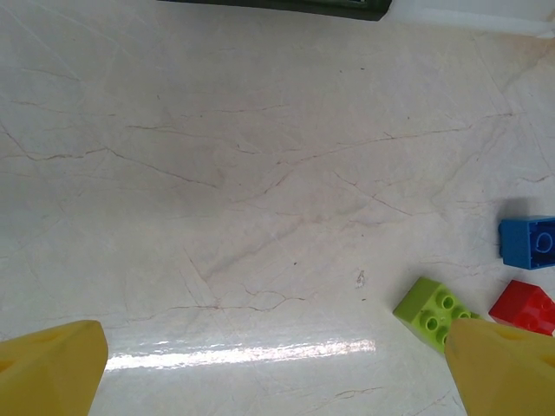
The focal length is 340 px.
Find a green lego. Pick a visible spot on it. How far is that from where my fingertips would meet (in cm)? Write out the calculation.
Where the fingertips would meet: at (275, 337), depth ≈ 9.3 cm
Green lego: at (433, 312), depth ≈ 20.2 cm
Forward = object depth − fingertip depth = 20.2 − 9.3 = 10.9 cm
Right of the fingertips ≈ 9.5 cm
Down from the fingertips ≈ 2.7 cm
Distance = √(forward² + right² + down²) = √(10.9² + 9.5² + 2.7²) = 14.7 cm
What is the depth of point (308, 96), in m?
0.200
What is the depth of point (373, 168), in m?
0.211
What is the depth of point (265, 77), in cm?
19.3
